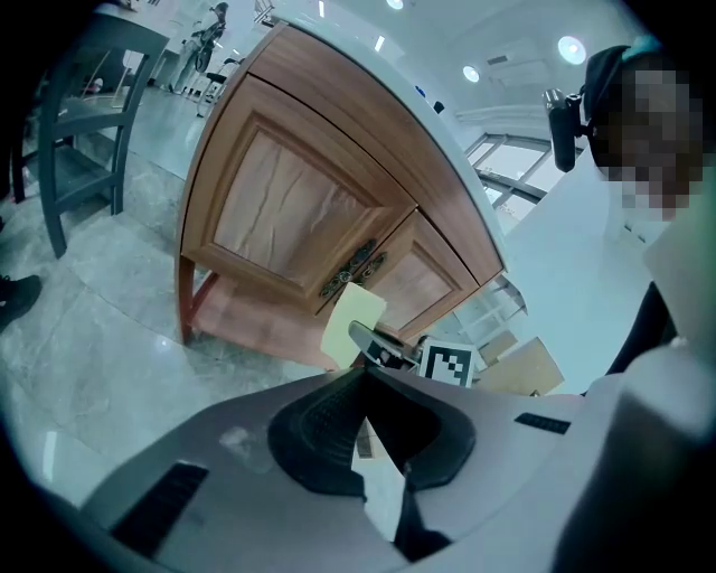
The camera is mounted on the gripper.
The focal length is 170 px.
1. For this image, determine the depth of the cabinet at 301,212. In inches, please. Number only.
8.5
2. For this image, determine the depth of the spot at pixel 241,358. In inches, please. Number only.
19.6
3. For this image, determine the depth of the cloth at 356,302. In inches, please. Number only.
10.8
